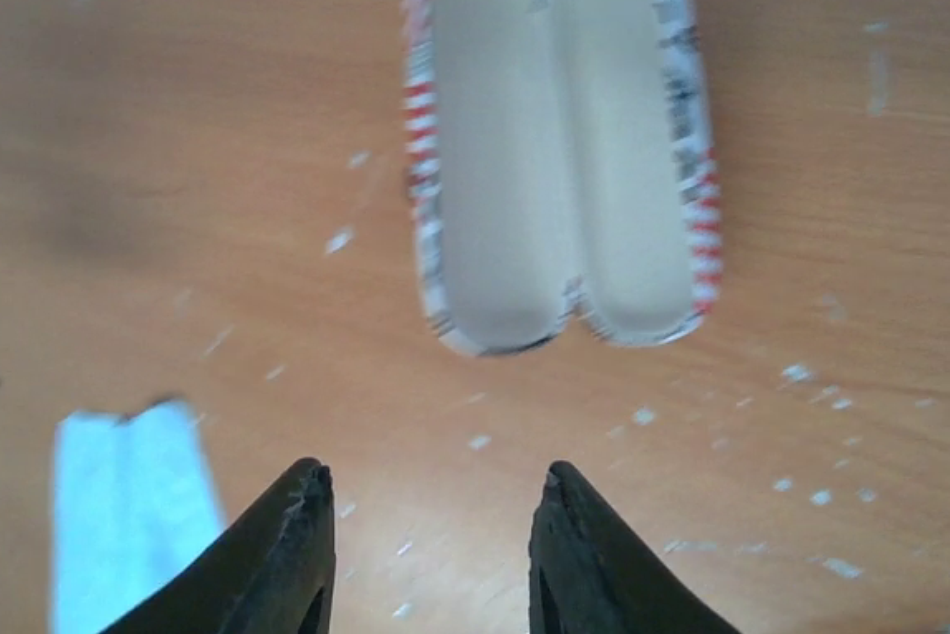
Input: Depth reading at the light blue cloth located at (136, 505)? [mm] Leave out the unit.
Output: 335
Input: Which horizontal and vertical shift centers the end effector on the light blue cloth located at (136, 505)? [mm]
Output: left by 154, down by 194
